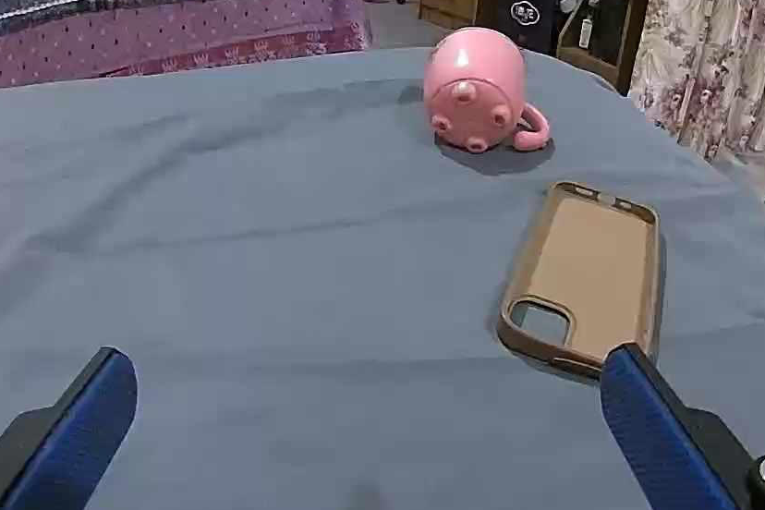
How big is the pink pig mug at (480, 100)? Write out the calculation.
Real size ~ 9.1 cm
Opposite edges: (453, 31), (497, 144)
Size in the image = sqrt((497 - 453)**2 + (144 - 31)**2) = 121 px
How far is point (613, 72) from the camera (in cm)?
196.6
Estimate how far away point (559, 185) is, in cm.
35.8
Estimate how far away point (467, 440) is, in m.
0.207
